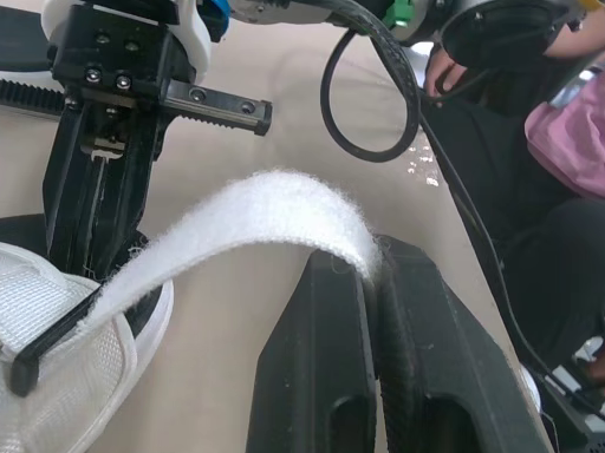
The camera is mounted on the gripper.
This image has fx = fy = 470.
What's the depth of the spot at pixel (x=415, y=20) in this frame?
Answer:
Approximately 0.26 meters
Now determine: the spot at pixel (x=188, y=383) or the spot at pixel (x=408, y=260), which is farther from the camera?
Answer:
The spot at pixel (x=188, y=383)
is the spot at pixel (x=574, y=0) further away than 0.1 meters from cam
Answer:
Yes
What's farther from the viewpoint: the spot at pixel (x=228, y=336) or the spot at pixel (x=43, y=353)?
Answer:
The spot at pixel (x=228, y=336)
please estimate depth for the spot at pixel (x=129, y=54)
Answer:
Approximately 0.17 meters
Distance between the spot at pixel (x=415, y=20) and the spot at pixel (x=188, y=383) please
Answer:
Approximately 0.22 meters
